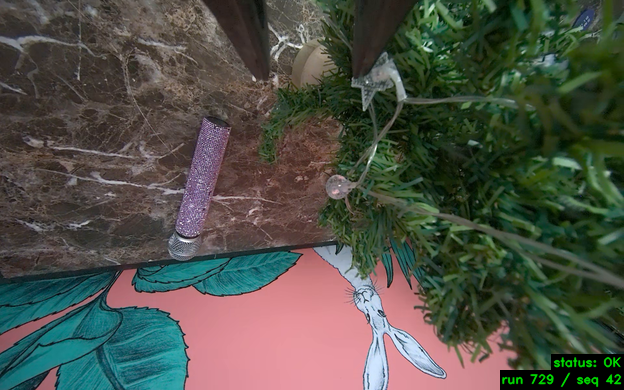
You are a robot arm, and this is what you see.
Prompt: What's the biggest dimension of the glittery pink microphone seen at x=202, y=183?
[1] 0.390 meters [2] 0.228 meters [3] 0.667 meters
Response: 2

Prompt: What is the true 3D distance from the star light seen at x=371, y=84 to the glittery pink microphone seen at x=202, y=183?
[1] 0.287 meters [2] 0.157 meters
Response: 1

